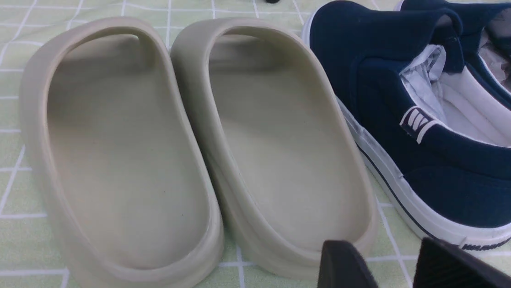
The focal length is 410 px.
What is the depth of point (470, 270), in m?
0.099
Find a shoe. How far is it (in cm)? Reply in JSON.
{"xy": [121, 171], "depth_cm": 26.0}
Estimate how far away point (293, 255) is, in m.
0.214
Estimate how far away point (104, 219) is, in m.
0.234
